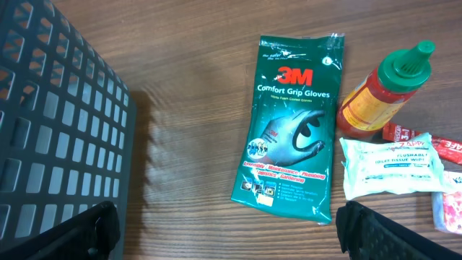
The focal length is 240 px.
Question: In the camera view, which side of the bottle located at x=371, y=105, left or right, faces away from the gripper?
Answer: Right.

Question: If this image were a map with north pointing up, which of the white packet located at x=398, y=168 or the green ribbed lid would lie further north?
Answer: The green ribbed lid.

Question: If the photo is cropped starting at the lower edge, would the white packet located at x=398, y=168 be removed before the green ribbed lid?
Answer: Yes.

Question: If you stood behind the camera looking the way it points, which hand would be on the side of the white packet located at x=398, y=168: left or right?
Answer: Right.

